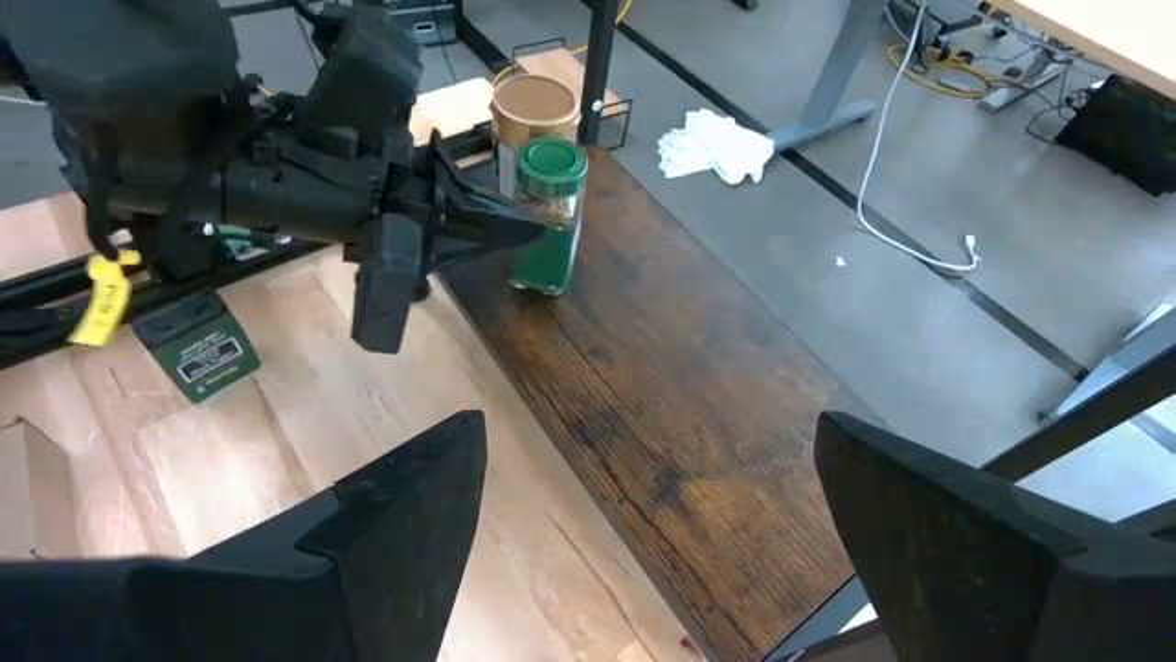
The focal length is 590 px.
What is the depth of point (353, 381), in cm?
50.5
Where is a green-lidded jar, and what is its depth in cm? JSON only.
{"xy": [554, 162], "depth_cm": 37.7}
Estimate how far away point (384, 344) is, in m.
0.256
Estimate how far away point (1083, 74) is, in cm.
268.9
